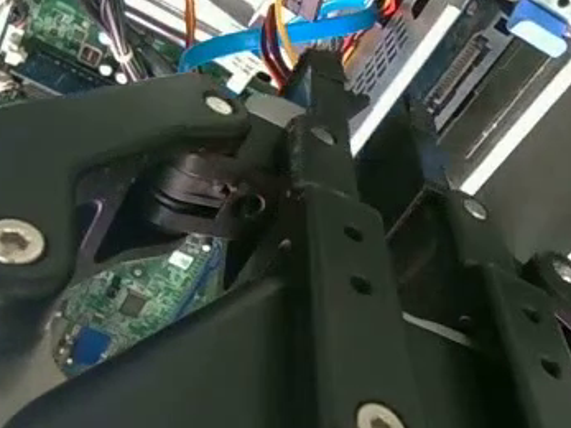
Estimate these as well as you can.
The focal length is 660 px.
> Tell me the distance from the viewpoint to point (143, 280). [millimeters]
441
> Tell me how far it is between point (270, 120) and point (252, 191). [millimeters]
14
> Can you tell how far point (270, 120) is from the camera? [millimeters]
116
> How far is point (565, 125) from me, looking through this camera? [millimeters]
277
